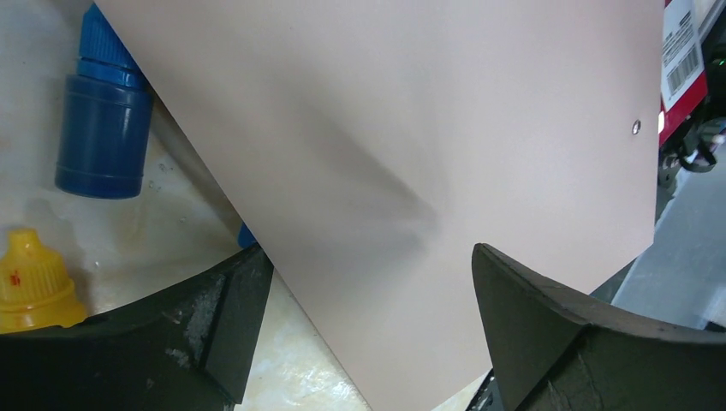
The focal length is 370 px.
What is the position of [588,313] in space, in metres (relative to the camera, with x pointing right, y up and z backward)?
(0.047, -0.023, -0.078)

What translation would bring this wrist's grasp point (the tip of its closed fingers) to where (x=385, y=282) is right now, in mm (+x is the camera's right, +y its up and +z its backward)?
(8, -17, -22)

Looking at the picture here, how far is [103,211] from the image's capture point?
0.12 metres

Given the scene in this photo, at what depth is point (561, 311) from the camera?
0.08 meters

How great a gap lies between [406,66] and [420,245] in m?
0.08

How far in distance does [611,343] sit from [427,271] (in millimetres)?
118

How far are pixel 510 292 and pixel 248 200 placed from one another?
3.58 inches

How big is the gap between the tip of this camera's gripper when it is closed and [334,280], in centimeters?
2.2

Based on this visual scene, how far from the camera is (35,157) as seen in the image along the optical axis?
10.6cm

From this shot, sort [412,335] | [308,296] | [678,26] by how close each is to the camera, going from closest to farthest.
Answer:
[308,296] < [412,335] < [678,26]

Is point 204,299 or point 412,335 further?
point 412,335

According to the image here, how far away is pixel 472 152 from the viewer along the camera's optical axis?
162 millimetres

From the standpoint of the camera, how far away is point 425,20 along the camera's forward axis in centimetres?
13.1

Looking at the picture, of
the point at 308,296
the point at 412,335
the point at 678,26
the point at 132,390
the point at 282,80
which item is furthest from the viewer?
the point at 678,26

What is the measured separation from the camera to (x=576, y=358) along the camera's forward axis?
0.07 metres

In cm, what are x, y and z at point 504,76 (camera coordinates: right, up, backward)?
(5.8, 5.5, -15.6)

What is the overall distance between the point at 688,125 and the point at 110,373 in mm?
431

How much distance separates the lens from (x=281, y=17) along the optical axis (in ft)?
0.36

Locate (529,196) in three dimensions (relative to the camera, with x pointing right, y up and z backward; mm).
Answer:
(83, 5, -191)

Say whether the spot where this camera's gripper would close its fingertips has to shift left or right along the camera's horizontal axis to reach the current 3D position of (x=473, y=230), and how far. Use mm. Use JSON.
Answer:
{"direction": "right", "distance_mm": 51}

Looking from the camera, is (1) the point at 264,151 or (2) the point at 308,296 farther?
(2) the point at 308,296

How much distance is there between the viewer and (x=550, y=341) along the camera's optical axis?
84 mm

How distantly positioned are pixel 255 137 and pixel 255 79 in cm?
1.8

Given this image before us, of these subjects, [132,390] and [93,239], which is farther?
[93,239]

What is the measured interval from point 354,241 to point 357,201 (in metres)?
0.02

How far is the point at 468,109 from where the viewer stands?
0.502 ft

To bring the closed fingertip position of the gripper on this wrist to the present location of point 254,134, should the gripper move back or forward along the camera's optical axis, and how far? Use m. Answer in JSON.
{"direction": "back", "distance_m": 0.029}
